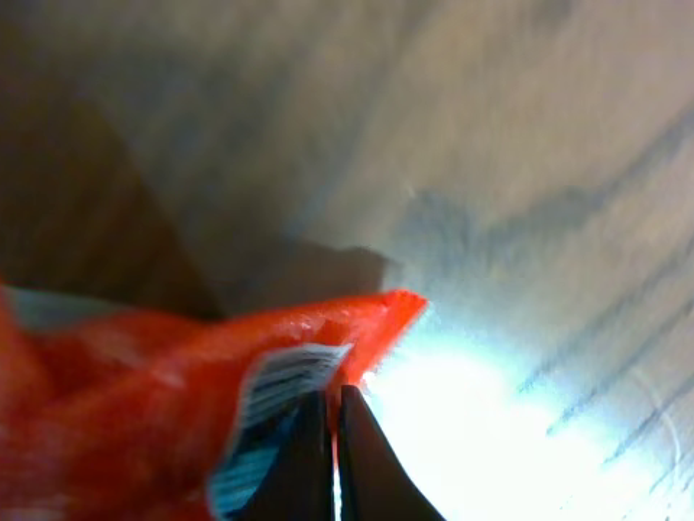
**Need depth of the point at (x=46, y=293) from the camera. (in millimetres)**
approx. 85 millimetres

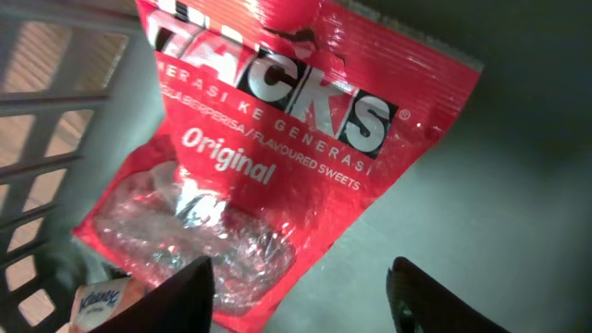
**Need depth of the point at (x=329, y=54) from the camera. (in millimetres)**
approx. 97 millimetres

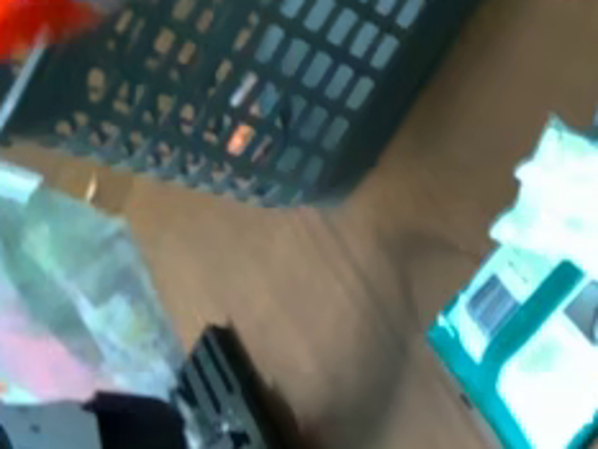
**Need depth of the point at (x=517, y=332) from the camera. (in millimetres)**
approx. 478 millimetres

